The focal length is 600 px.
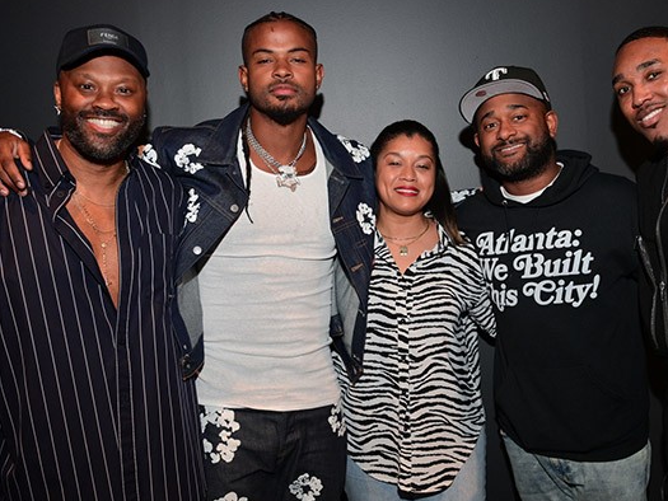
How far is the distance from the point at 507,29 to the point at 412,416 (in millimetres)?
1780

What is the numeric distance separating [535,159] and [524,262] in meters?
0.41

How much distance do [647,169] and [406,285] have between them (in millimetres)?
994

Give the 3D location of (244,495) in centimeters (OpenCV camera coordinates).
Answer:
(-30, 84, 208)

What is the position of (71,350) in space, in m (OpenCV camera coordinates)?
(-0.73, 0.28, 1.74)

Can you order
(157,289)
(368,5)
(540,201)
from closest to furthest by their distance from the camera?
(157,289) < (540,201) < (368,5)

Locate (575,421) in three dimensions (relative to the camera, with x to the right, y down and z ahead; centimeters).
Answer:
(88, 62, 211)

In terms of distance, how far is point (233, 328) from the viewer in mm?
2123

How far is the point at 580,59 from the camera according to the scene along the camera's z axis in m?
2.68

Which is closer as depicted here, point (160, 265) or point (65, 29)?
point (160, 265)

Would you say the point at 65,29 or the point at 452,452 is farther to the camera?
the point at 65,29

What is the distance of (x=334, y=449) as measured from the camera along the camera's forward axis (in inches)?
85.4

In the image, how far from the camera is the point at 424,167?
230cm

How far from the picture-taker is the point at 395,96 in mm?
2779

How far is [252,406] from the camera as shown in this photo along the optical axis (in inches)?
81.9

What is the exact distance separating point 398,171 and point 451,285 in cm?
48

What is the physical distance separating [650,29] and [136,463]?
218 centimetres

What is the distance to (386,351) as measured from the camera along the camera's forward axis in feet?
7.16

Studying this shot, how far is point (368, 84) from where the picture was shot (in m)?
2.78

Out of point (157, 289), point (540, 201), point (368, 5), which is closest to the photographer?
point (157, 289)

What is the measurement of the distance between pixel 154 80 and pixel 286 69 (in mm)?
877

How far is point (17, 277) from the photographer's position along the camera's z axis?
172 centimetres

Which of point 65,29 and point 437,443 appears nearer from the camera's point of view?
point 437,443
